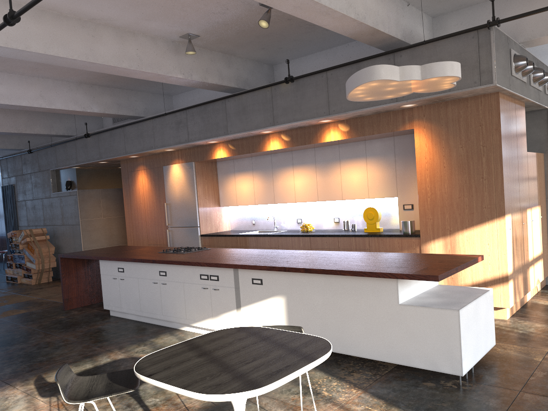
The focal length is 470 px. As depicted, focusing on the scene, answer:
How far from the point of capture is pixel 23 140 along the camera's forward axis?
13174 millimetres

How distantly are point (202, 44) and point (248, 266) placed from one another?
142 inches

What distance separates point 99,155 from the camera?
10.2m

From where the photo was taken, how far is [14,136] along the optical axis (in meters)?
13.0

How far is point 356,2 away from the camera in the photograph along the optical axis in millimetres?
4950

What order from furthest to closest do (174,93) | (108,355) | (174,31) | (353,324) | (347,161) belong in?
(174,93) → (347,161) → (174,31) → (108,355) → (353,324)

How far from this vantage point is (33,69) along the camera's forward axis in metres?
7.57

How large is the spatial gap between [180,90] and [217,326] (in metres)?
5.69

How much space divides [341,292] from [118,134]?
6.98m

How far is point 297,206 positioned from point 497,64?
429 centimetres

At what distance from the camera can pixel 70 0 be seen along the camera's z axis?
202 inches

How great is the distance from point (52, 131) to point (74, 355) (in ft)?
23.6

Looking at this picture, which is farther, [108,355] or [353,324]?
[108,355]

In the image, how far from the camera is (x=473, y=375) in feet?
13.7

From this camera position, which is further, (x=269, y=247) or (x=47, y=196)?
(x=47, y=196)

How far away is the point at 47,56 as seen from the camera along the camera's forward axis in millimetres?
5417

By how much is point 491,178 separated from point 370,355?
106 inches

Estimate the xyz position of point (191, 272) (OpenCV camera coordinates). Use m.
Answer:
(-1.29, 0.72, 6.00)

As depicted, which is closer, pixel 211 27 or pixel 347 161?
pixel 211 27

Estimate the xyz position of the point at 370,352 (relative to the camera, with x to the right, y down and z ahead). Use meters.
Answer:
(0.72, 1.28, 4.43)

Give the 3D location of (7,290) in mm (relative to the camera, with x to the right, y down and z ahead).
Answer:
(-6424, 1667, 10611)

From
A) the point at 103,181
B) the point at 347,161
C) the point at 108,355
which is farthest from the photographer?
the point at 103,181

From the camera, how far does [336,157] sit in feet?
25.1
